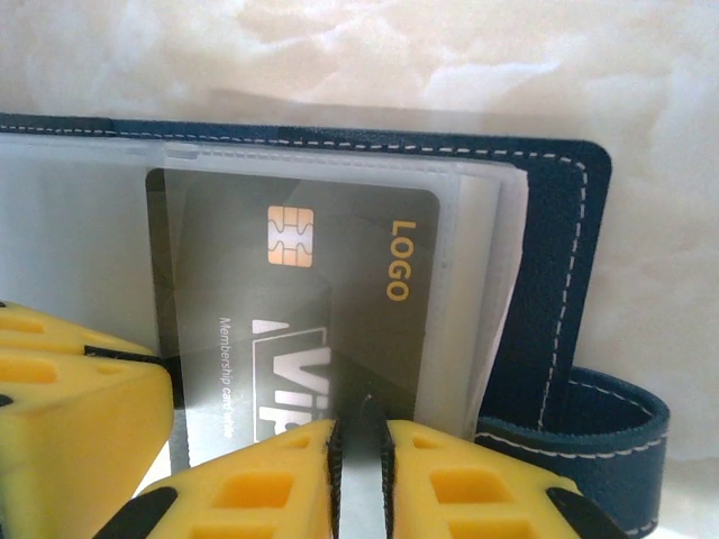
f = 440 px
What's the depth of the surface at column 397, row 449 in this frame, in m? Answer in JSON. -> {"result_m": 0.076}
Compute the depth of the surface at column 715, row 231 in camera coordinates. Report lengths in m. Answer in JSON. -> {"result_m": 0.071}
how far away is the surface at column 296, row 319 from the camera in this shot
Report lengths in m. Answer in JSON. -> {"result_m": 0.087}
